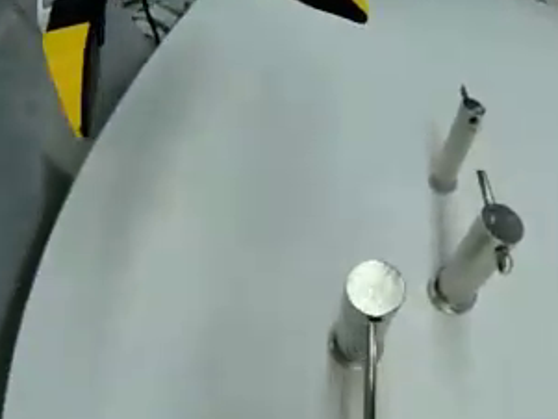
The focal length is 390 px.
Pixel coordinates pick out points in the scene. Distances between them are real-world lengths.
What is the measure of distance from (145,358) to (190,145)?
0.142 metres

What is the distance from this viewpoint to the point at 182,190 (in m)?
0.238

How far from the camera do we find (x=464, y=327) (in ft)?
0.567

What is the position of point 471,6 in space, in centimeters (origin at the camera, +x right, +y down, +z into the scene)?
(22.2, -26.9, 40.7)

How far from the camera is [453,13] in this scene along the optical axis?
38.7 centimetres

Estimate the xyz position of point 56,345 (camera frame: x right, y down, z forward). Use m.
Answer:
(-0.127, 0.067, 0.183)

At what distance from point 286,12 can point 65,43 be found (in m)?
0.297

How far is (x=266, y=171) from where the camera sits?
24.2cm

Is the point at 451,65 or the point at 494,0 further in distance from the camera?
the point at 494,0

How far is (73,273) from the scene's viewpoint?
0.687ft

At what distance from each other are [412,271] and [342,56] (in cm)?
20.8

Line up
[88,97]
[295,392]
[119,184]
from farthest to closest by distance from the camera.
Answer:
[119,184]
[295,392]
[88,97]

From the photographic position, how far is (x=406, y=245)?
20.4cm

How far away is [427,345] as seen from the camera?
17.0 cm

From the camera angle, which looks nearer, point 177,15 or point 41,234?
point 41,234

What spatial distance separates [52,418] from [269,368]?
0.402 feet

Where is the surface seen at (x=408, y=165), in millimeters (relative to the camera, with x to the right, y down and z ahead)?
(81, -29, 239)

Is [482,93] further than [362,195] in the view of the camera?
Yes

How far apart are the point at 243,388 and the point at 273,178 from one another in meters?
0.123

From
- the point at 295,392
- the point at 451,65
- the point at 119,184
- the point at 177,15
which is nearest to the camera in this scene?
the point at 295,392

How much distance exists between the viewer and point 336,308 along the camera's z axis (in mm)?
185

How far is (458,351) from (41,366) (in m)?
0.223

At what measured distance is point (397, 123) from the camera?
26.4 centimetres
